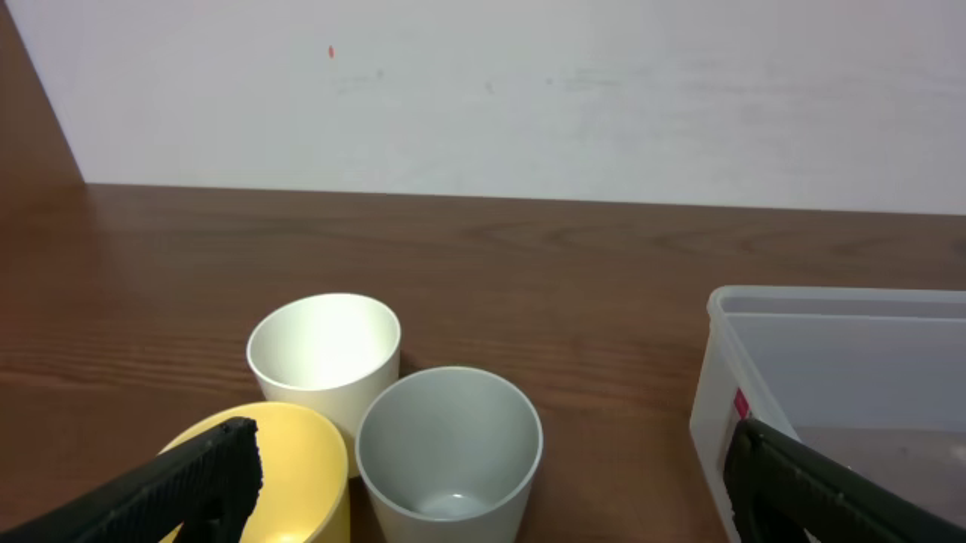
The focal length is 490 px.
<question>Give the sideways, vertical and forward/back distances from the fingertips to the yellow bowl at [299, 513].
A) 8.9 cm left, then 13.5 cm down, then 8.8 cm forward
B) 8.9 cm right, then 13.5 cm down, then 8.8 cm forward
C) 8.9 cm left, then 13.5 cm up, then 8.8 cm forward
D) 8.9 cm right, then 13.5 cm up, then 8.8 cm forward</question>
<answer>A</answer>
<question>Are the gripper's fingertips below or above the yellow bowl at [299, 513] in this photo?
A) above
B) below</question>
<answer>A</answer>
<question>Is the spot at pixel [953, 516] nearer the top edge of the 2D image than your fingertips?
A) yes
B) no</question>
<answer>B</answer>
